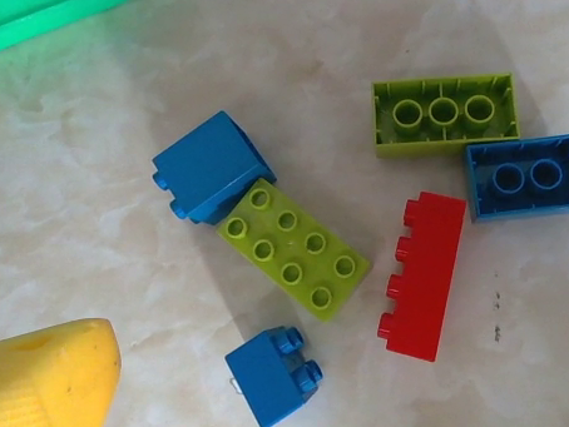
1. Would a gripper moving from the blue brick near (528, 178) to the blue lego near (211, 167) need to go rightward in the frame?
no
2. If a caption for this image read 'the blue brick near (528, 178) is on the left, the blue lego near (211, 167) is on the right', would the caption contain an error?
yes
